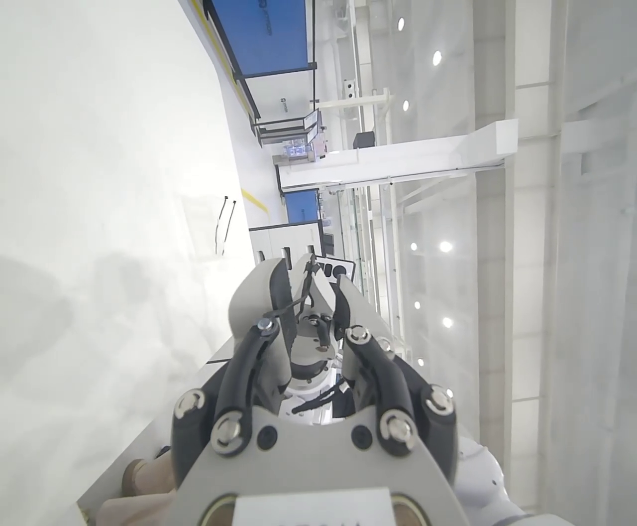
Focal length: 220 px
In camera coordinates, pixel (477, 426) has a depth of 335 centimetres.
The camera sees pixel (537, 496) at a depth of 302 centimetres.
Of pixel (346, 23) and pixel (254, 75), the camera is farther from pixel (346, 23).
Between pixel (47, 167) and pixel (392, 55), the one that lies farther from the camera is pixel (392, 55).
Pixel (561, 508) has a depth from the camera of 270 centimetres.
Between pixel (477, 426) and pixel (346, 23), the distance is 665 centimetres.
The distance from pixel (561, 508) to pixel (47, 167) is 513 centimetres.
